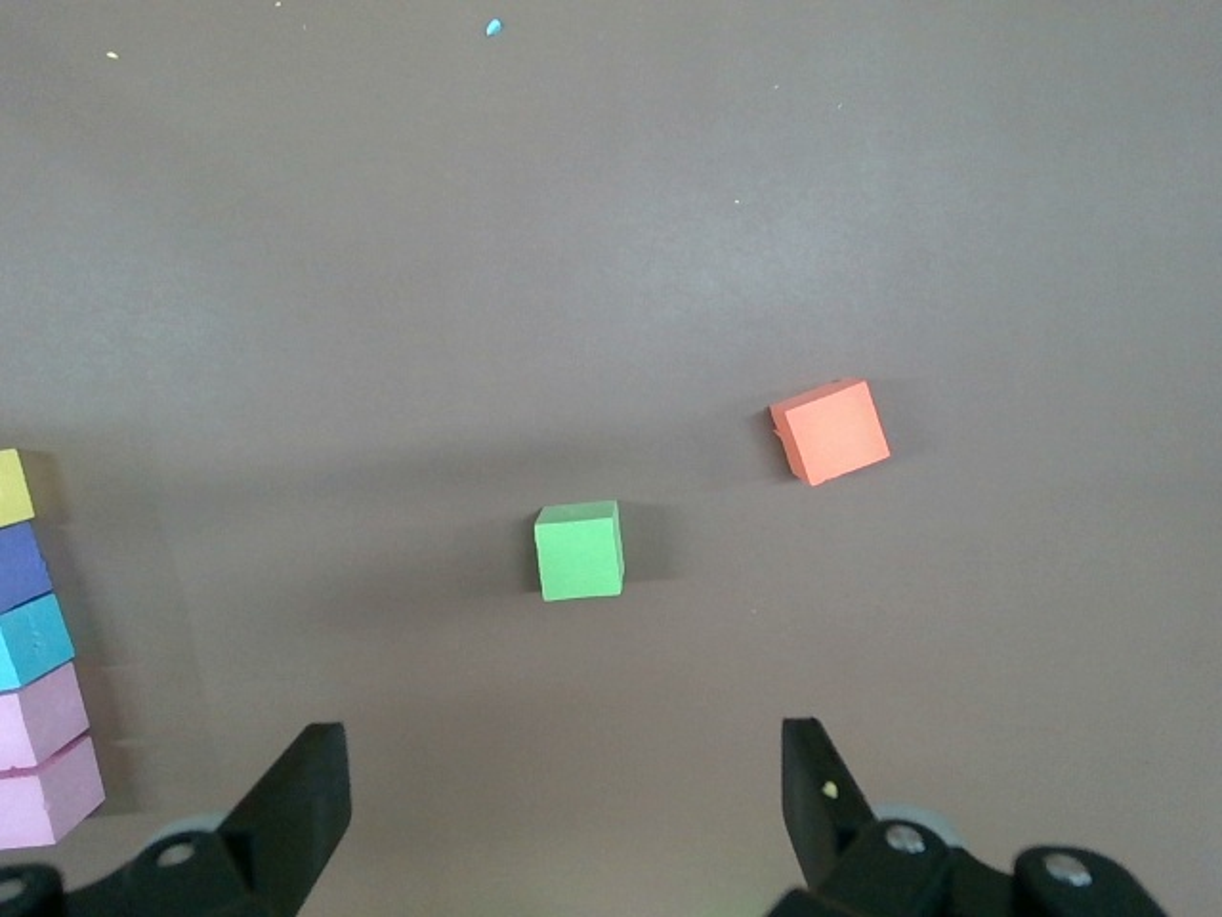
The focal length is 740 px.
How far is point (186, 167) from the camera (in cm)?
56.6
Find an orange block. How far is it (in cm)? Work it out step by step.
Location: (829, 428)
Edges: (784, 448), (876, 414)
Size in pixels = √((876 − 784)² + (448 − 414)²) = 98 px
Real size ≈ 6.9 cm
Depth = focal length × real size / size in pixels = 740 × 6.9 / 98 = 52.1 cm
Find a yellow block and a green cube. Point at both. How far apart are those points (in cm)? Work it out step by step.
Yellow block: pixel (14, 495), depth ≈ 60.1 cm
Green cube: pixel (579, 545), depth ≈ 54.9 cm
Offset across the image ≈ 46.8 cm
Depth offset = 60.1 − 54.9 = 5.2 cm
Straight-line distance = √(offset across the image² + depth offset²) = √(46.8² + 5.2²) = 47.1 cm
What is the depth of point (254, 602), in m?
0.623
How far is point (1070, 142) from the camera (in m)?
0.550
